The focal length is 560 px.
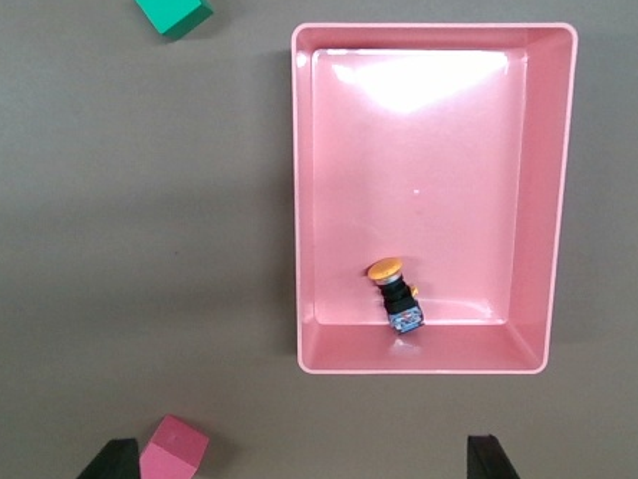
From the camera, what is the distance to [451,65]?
558mm

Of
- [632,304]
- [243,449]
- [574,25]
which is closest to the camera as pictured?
[574,25]

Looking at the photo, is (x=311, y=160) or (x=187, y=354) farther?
(x=187, y=354)

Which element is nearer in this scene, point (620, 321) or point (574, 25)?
point (574, 25)

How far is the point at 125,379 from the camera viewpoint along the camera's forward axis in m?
0.67

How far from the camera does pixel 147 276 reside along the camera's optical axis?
63.5 centimetres

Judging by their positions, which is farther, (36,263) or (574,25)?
(36,263)

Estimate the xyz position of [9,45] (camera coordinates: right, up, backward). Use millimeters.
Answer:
(-317, 199, -579)

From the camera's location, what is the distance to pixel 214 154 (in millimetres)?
596

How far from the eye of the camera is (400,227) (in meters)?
0.60

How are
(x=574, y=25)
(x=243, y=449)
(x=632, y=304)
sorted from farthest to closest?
(x=243, y=449)
(x=632, y=304)
(x=574, y=25)

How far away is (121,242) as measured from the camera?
0.63 m

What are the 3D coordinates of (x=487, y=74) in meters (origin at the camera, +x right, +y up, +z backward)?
(0.171, 0.168, -0.558)

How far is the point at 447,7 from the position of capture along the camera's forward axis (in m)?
0.55

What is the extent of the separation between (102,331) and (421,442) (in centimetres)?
40.2

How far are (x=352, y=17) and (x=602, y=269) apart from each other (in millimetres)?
383

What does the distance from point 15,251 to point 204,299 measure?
0.22 m

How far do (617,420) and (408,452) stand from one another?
0.25m

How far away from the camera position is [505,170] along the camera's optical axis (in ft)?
1.91

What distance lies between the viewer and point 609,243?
0.60 meters

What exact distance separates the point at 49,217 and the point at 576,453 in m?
0.68

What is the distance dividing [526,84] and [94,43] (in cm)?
44.3

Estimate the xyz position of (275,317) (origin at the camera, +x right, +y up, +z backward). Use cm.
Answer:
(-5.0, -8.9, -63.9)
